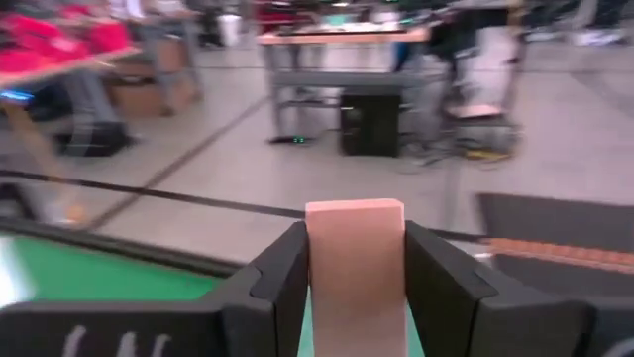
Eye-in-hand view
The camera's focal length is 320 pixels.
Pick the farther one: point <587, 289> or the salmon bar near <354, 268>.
Point <587, 289>.
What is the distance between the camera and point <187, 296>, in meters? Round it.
0.39 m.
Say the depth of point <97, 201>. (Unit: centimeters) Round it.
208 cm.
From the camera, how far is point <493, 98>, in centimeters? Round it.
291 cm.
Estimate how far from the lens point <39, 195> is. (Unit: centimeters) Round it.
216 cm.
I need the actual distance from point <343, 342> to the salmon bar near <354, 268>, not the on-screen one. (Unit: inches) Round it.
1 in.
